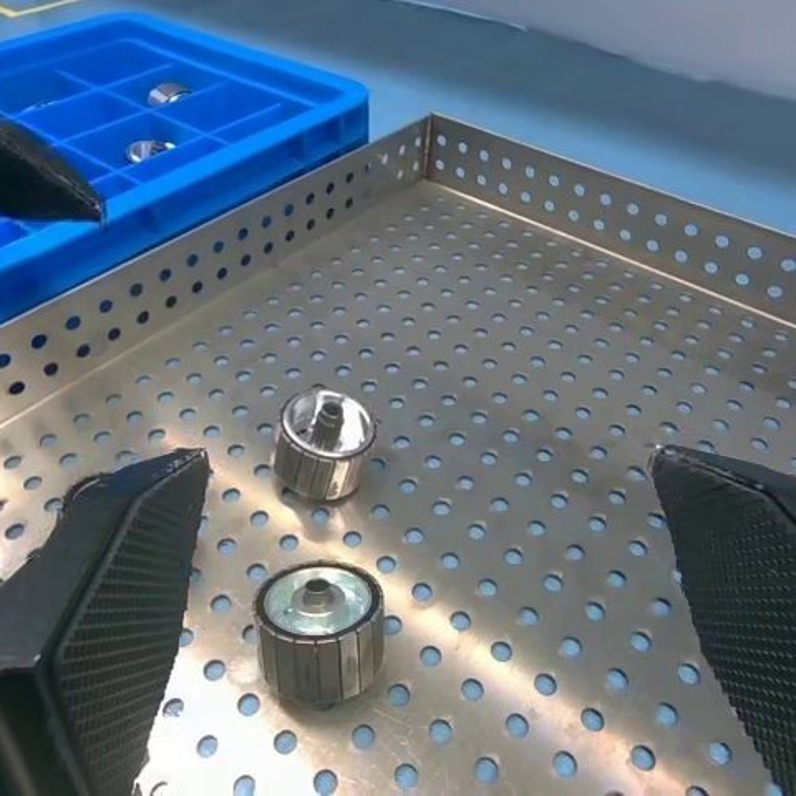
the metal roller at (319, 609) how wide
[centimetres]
3.5 centimetres
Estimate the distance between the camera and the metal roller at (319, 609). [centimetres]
18.7 centimetres.
